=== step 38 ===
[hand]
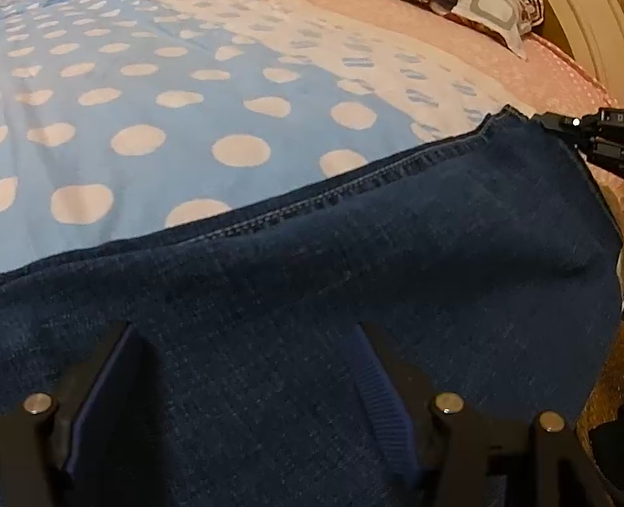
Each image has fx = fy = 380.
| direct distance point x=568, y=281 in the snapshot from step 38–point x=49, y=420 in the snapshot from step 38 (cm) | 23.5 |
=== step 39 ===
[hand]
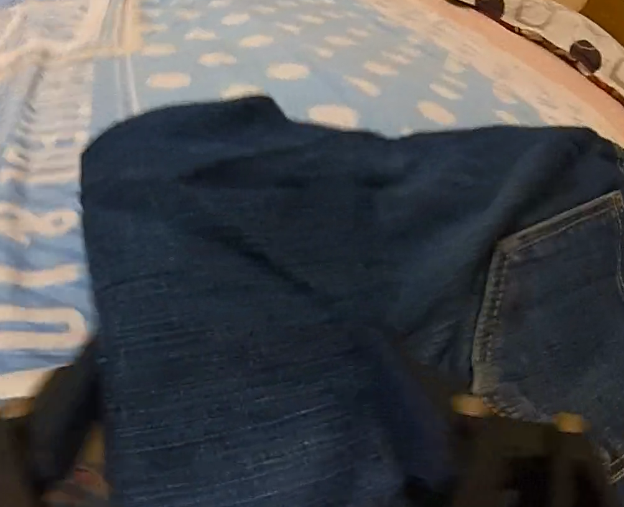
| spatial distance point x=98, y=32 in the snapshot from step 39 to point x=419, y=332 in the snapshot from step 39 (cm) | 37.7 |
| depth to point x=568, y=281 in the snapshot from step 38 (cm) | 18.1 |
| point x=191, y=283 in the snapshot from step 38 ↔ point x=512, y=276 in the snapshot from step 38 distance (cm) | 15.1 |
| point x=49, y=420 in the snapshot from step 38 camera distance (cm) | 6.0 |
